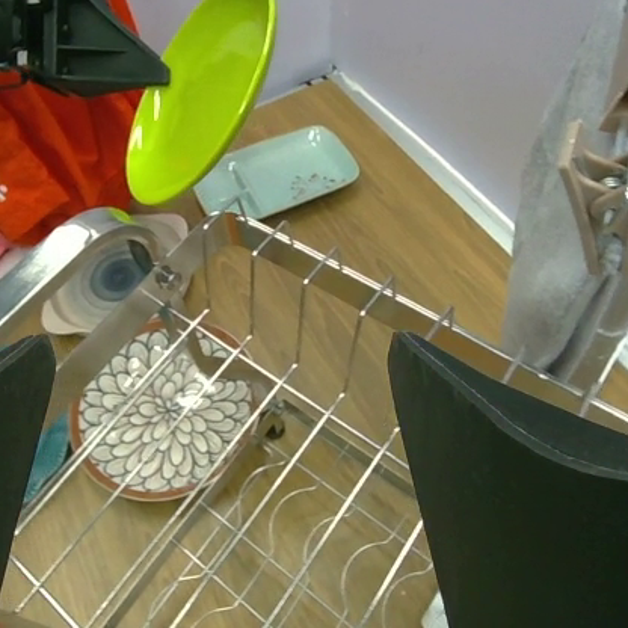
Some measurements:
pointing line of jaws within 4cm of the lime green plate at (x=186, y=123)
a: Yes b: No
b
what sideways move puts the gripper in line with the grey cloth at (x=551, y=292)?
a: 13.9cm to the left b: 13.9cm to the right
b
Depth to the grey cloth, please.
a: 25.2cm b: 3.2cm c: 12.6cm d: 6.3cm
a
Depth to the lime green plate, please.
a: 36.8cm b: 80.6cm
a
